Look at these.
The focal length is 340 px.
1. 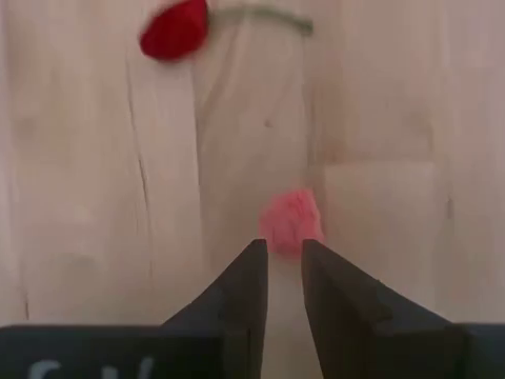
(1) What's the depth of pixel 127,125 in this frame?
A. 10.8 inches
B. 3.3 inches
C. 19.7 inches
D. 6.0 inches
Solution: D
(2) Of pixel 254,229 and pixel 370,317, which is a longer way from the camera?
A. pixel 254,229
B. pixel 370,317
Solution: A
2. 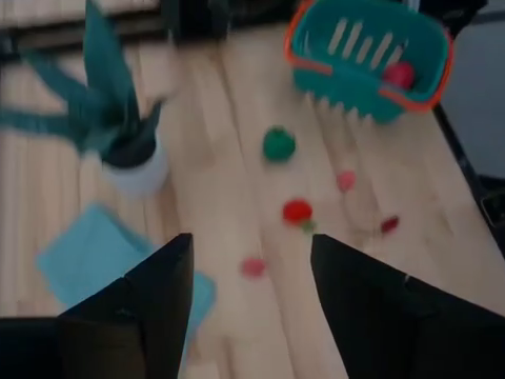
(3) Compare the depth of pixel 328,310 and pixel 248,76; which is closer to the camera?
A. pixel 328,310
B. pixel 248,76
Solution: A
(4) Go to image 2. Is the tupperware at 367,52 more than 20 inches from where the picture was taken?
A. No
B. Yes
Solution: B
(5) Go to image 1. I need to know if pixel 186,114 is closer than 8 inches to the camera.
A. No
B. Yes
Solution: B
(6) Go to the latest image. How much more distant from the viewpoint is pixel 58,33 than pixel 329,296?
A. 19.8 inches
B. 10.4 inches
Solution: A
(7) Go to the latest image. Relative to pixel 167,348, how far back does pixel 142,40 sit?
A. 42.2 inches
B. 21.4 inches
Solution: B
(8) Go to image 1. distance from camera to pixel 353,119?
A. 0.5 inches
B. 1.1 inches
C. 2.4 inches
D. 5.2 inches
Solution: D
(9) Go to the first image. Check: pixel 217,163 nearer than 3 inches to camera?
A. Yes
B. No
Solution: B
